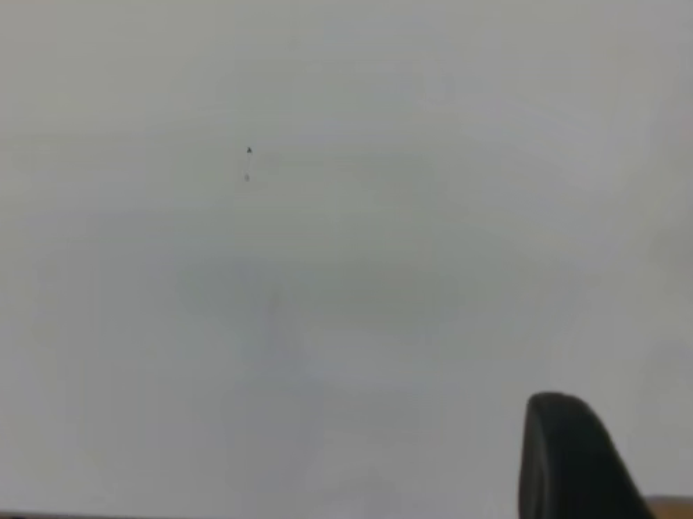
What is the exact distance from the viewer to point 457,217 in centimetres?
52.9

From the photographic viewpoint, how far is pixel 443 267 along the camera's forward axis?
1.684 feet

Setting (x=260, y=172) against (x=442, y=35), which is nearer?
(x=260, y=172)

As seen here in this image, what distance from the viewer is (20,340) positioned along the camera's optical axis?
1.616 feet

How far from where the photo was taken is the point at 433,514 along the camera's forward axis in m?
0.45

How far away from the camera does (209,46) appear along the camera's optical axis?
1.941ft

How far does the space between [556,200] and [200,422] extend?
25.5 centimetres

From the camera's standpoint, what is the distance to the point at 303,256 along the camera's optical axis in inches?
20.37

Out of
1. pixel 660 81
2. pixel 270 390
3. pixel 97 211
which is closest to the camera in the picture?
pixel 270 390

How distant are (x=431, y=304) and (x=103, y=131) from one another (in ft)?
0.80

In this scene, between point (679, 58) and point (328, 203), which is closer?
point (328, 203)

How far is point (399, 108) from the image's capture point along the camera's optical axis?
567 mm

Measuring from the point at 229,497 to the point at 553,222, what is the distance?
0.25m

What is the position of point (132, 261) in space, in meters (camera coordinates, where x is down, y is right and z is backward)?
(0.001, -0.130, -0.516)

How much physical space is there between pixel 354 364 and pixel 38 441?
179mm

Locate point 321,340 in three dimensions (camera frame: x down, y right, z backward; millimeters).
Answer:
(47, -14, -492)

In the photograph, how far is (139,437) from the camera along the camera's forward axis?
1.532 ft

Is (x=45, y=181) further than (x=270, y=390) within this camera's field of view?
Yes

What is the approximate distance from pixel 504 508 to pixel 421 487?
0.04m

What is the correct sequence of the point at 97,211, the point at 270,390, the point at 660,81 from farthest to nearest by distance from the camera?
the point at 660,81 → the point at 97,211 → the point at 270,390

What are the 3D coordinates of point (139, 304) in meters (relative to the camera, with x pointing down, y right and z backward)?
(0.027, -0.123, -0.503)

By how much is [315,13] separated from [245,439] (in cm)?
30.9

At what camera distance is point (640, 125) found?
560 millimetres
